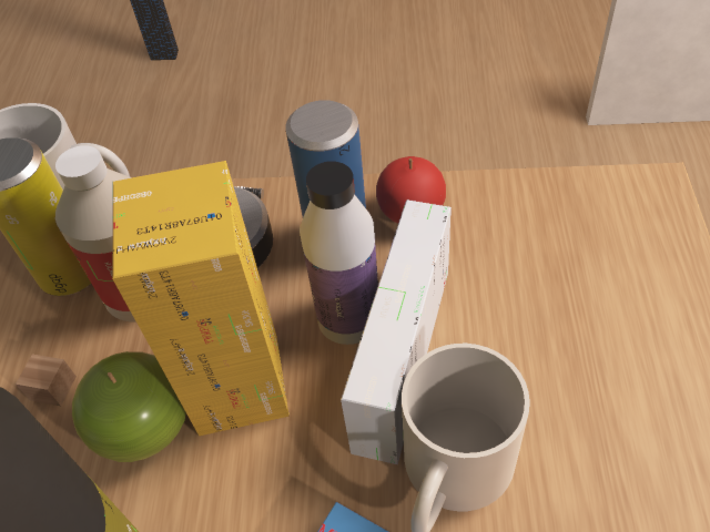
What's the range from the camera to the can located at x=27, y=211? [millimeters] Digits only.
Answer:
550
What's the range from the camera to the bottle located at x=338, y=253? [millimeters] Digits only.
Answer:
496
How much extra distance from the camera does the block located at x=46, y=379 have compared with the box located at x=198, y=294? [millimeters] Digits only.
Answer:
136
How much distance separates the camera from pixel x=240, y=193? [millimeters] Digits only.
Answer:
643
Which is the more distant of pixel x=63, y=513 and pixel x=265, y=167?
Answer:
pixel x=265, y=167
What is the distance between the camera and pixel x=610, y=130? [millimeters] Digits only.
Answer:
1847
